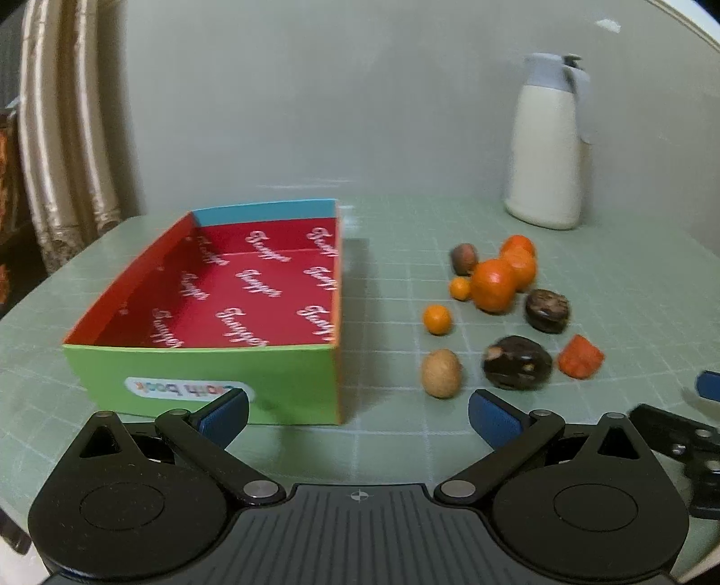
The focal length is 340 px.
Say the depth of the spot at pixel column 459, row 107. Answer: approx. 0.465 meters
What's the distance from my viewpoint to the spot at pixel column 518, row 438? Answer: approx. 0.077 meters
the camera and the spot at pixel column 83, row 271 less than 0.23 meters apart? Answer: no
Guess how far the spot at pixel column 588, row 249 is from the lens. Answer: approx. 0.377 meters
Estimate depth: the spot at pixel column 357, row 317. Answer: approx. 0.264 meters
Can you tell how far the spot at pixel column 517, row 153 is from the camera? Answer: approx. 0.415 meters
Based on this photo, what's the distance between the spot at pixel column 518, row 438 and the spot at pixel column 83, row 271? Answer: approx. 0.524 meters
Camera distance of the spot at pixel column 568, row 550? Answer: approx. 0.037 meters
